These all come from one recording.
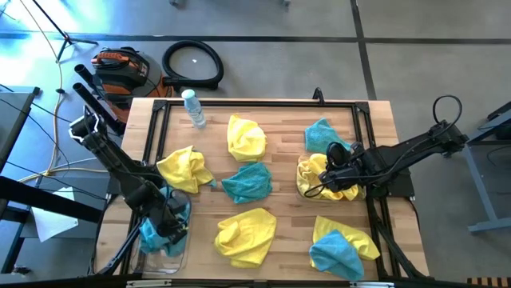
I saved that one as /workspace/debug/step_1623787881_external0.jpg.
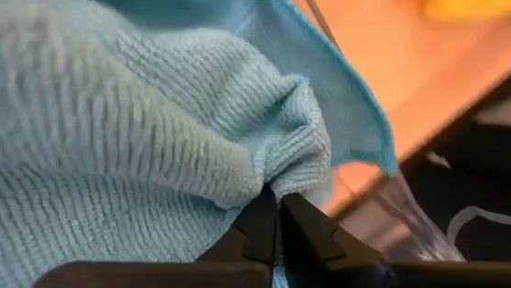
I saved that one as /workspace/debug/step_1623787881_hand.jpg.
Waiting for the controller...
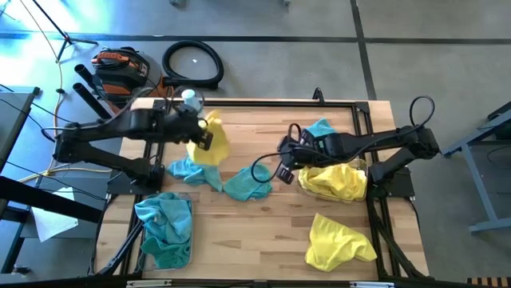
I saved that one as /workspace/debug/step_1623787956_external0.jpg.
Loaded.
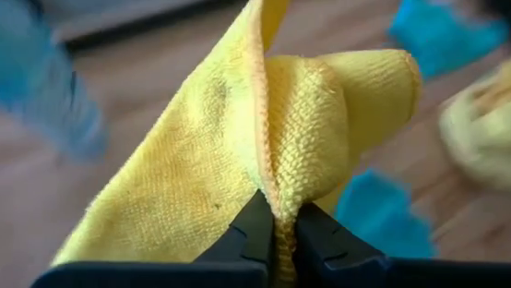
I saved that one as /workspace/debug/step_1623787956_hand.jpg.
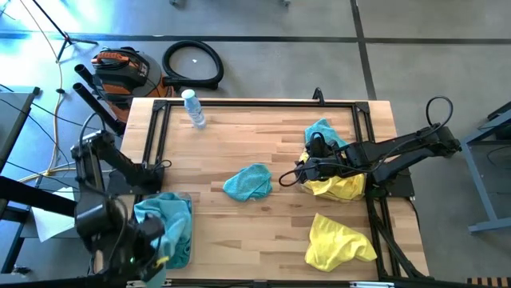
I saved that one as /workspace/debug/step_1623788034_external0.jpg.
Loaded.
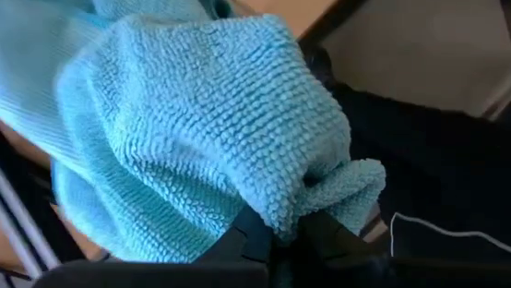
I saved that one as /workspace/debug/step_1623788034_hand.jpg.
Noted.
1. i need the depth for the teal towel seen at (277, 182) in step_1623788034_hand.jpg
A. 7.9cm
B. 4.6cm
A
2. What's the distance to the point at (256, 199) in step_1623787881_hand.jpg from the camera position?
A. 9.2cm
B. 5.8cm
A
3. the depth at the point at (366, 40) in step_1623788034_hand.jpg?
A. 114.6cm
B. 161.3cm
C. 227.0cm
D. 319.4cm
A
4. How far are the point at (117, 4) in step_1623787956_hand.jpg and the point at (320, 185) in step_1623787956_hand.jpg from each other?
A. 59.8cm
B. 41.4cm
B
